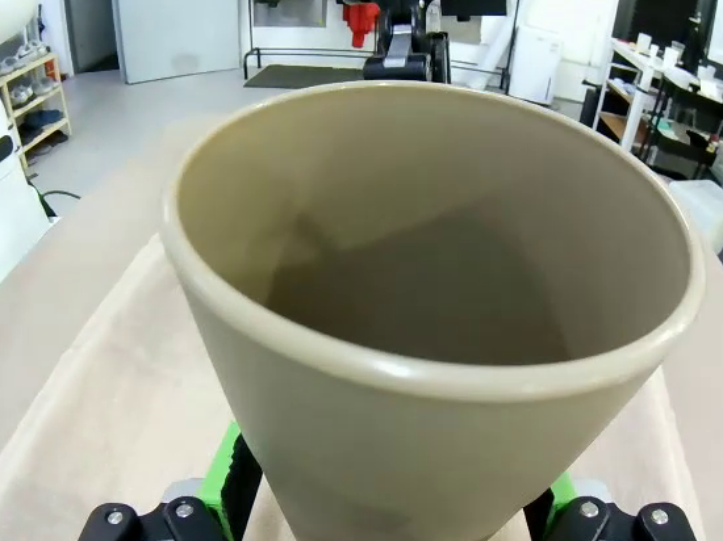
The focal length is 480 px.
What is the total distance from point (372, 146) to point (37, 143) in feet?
11.443

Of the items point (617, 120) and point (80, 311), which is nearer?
point (80, 311)

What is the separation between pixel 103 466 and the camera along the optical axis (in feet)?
0.589

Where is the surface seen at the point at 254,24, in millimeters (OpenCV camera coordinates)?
(-882, -2009, 3468)

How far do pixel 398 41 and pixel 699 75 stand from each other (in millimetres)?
2686

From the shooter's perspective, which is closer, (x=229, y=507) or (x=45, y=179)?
(x=229, y=507)

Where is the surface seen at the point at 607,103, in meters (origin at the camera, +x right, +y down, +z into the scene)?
(1.518, -1.063, 2.569)

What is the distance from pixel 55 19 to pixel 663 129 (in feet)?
17.012

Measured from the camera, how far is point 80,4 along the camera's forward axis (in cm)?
373.6

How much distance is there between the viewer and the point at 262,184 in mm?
104

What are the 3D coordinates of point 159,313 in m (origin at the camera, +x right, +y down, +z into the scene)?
(-0.117, 0.024, 0.258)

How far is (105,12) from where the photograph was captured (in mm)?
4101

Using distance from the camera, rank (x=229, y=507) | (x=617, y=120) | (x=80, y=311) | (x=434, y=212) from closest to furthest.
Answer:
(x=229, y=507), (x=434, y=212), (x=80, y=311), (x=617, y=120)

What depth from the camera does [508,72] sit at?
326.7cm

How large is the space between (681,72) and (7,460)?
9.215ft

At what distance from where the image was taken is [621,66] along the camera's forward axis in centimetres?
238.2

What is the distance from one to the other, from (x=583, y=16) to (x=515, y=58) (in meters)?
0.638

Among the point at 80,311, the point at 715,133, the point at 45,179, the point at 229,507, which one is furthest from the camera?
the point at 45,179

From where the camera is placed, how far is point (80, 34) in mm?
3910

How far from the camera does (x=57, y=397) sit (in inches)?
8.54

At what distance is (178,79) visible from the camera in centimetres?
357.5

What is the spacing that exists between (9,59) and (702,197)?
3811 millimetres
